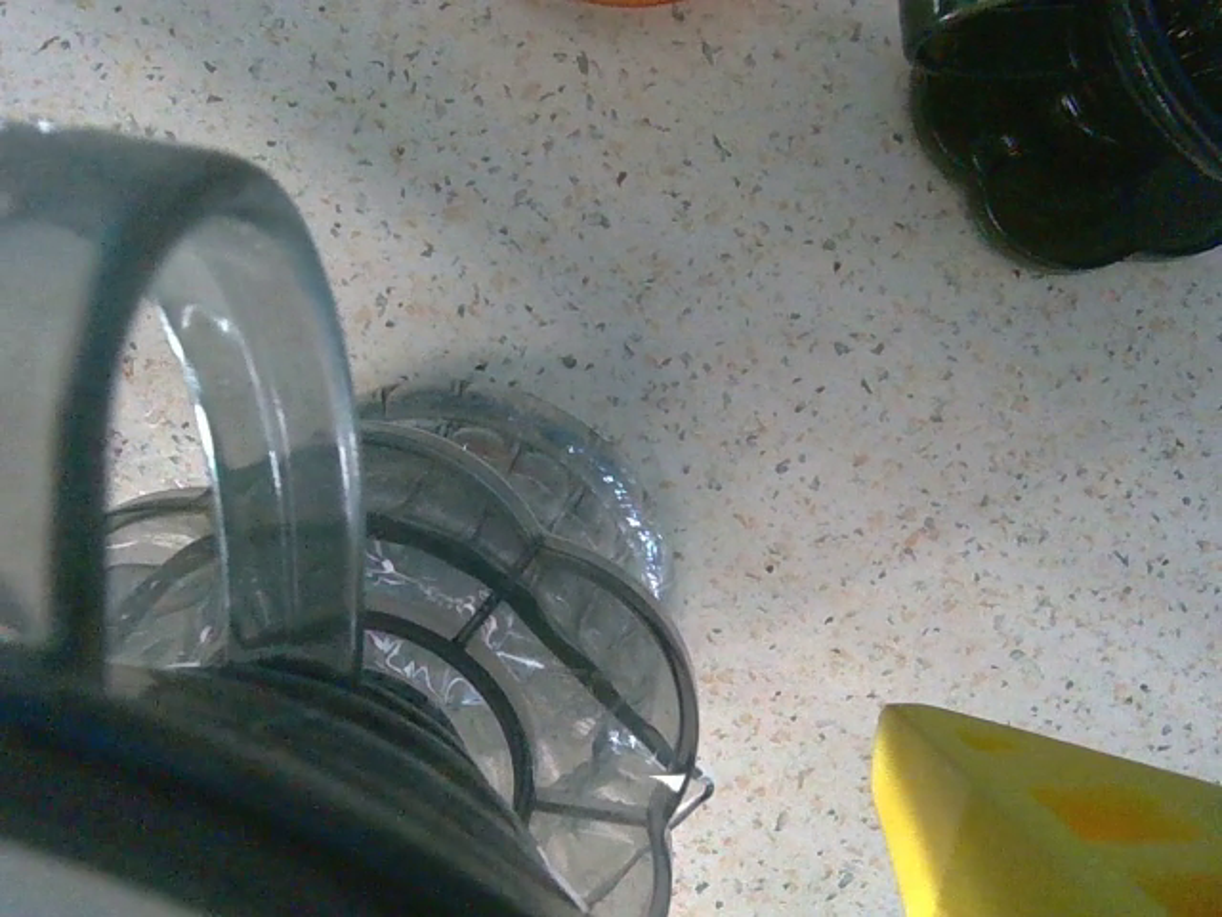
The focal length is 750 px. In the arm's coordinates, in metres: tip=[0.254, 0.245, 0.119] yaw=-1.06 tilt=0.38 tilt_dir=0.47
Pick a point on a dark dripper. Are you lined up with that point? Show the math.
Dark dripper: at (1070, 125)
Spot straight below the gripper: (616, 561)
Offset right in the image ≈ 0.109 m
Offset up in the image ≈ 0.107 m
Image right, in the arm's axes = (cos(yaw), sin(yaw)) = (cos(-1.06), sin(-1.06)) = (0.489, -0.872)
Image up, in the arm's axes = (-sin(yaw), cos(yaw)) = (0.872, 0.489)
Move = offset right × image right + offset up × image up = 0.109 × (0.489, -0.872) + 0.107 × (0.872, 0.489) = (0.147, -0.043) m
Goal = tip + move = (0.254, 0.245) + (0.147, -0.043) = (0.401, 0.202) m
Length of the move = √(0.147² + (-0.043)²) = 0.153 m
Lined up (within 0.02 m)? 0.153 ≥ 0.02, so no
